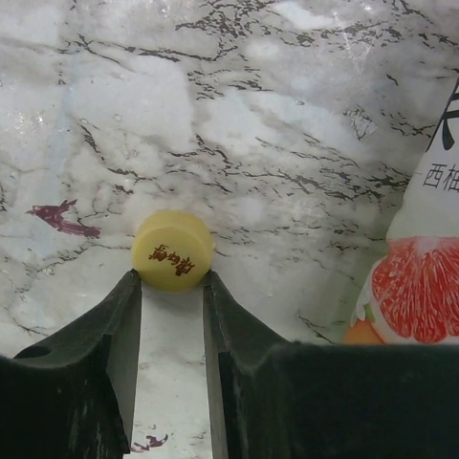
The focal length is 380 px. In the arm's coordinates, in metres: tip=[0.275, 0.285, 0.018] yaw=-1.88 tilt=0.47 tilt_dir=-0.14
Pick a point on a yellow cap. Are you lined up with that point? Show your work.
Yellow cap: pixel (173, 246)
Going straight down, the gripper lands at: (175, 281)
Error right in the image ≈ 0.000 m
Error up in the image ≈ 0.019 m
Image right, in the arm's axes = (cos(yaw), sin(yaw)) = (cos(-1.88), sin(-1.88)) = (-0.304, -0.953)
Image up, in the arm's axes = (-sin(yaw), cos(yaw)) = (0.953, -0.304)
Move = error right × image right + error up × image up = 0.000 × (-0.304, -0.953) + 0.019 × (0.953, -0.304) = (0.018, -0.006) m
Target = tip + move = (0.275, 0.285) + (0.018, -0.006) = (0.293, 0.279) m
Length of the move = √(0.018² + (-0.006)²) = 0.019 m
Lined up (within 0.02 m)? 0.019 < 0.02, so yes
